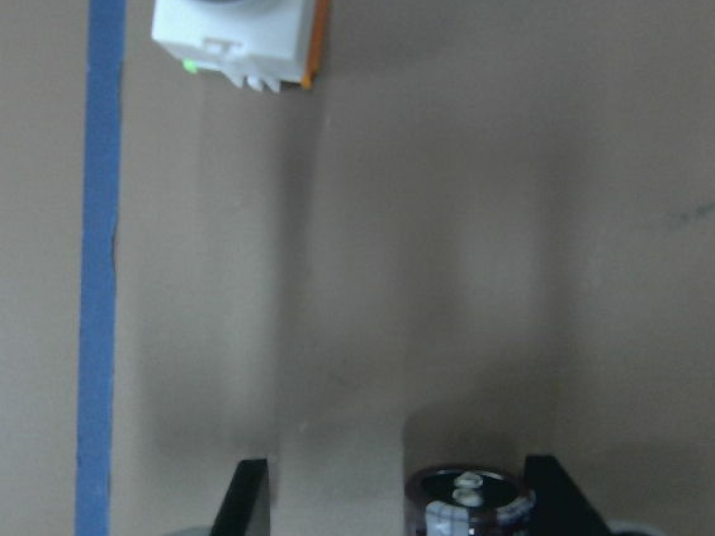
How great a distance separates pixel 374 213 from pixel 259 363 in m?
0.050

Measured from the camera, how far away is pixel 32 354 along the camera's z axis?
0.159m

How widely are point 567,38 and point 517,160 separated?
0.106ft

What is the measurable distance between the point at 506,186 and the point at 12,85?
134 mm

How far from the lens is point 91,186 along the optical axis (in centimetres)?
15.6

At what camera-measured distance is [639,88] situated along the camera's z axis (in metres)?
0.146

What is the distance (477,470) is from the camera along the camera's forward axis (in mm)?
147

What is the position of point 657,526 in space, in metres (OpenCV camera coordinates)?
(0.077, 0.066, 0.150)

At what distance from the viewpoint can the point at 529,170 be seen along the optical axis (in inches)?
5.86

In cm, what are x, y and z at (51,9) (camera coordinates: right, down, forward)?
(-8.1, -6.9, 15.4)

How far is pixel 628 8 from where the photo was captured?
0.146m

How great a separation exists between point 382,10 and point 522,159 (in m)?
0.052

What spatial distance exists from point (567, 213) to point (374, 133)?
5.3 cm

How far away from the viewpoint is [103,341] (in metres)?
0.158

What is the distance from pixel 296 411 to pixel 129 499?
53 mm

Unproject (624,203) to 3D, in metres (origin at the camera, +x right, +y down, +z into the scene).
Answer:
(0.067, -0.016, 0.148)

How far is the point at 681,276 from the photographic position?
14.8 centimetres

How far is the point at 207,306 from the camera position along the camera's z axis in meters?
0.155
